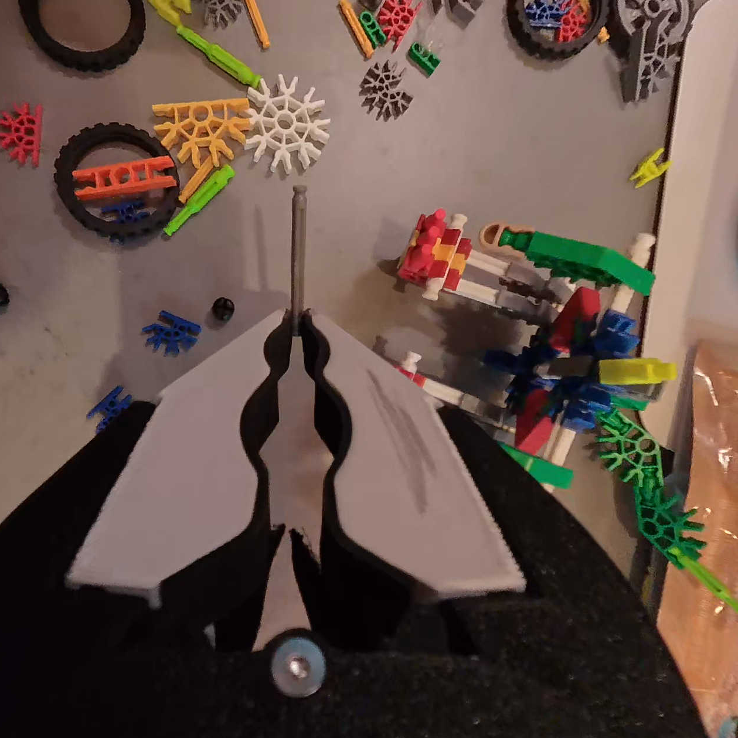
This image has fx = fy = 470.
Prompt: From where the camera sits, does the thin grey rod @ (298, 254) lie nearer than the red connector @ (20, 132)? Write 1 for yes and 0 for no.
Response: 1

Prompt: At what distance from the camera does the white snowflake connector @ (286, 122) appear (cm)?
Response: 19.5 cm

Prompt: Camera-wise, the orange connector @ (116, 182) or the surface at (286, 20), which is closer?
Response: the orange connector @ (116, 182)

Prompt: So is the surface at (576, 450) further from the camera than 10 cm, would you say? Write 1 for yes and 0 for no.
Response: 1

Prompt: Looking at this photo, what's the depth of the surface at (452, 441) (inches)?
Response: 3.6 in

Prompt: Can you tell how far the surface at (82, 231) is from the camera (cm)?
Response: 17.0 cm

